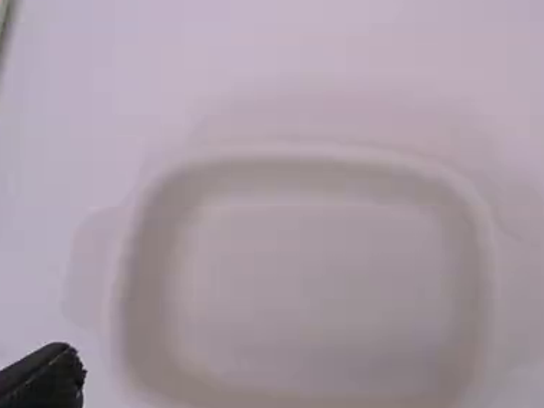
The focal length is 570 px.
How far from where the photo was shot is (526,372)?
0.290 metres

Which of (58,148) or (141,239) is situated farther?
(58,148)

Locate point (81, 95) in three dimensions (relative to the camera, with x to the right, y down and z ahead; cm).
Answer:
(-11.9, -6.9, 37.0)

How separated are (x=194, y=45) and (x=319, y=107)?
0.092 metres

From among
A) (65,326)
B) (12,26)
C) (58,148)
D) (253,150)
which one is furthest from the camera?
(12,26)

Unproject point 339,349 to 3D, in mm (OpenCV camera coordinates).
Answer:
(37, 78, 307)

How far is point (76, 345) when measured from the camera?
1.100 feet

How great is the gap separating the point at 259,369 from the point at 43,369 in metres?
0.231

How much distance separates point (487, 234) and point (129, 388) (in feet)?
0.620

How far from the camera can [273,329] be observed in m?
0.315

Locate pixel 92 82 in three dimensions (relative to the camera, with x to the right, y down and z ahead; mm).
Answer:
(-113, -78, 371)

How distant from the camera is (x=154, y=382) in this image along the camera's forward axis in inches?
11.60

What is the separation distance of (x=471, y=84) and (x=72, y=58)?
0.255 metres

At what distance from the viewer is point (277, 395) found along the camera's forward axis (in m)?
0.307

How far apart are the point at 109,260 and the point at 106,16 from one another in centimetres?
17.4

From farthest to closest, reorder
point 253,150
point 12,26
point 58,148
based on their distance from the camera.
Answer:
point 12,26 > point 58,148 > point 253,150

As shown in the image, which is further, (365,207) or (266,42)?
(266,42)

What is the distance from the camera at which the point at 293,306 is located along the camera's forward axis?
0.316m

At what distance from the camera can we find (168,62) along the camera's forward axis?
0.366m

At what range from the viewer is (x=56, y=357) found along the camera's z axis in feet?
0.315

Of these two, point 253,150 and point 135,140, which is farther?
point 135,140

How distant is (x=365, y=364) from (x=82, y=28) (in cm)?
27.7

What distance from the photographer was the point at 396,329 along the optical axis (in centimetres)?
30.3
